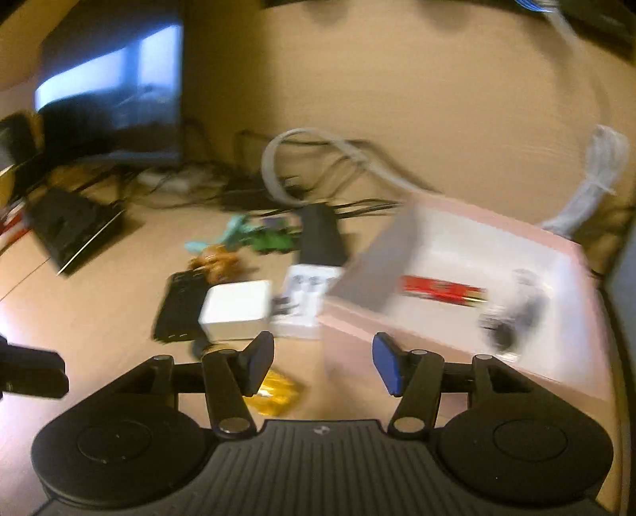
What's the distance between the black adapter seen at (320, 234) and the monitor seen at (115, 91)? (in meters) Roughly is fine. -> 0.40 m.
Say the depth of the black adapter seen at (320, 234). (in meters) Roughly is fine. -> 0.36 m.
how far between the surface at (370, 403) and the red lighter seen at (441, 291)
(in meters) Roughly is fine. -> 0.14 m.
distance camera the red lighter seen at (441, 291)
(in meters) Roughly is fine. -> 0.30 m.
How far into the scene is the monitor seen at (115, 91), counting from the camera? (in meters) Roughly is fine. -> 0.33 m.
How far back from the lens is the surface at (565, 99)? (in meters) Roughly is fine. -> 0.25 m.
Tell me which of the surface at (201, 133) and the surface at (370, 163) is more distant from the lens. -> The surface at (201, 133).
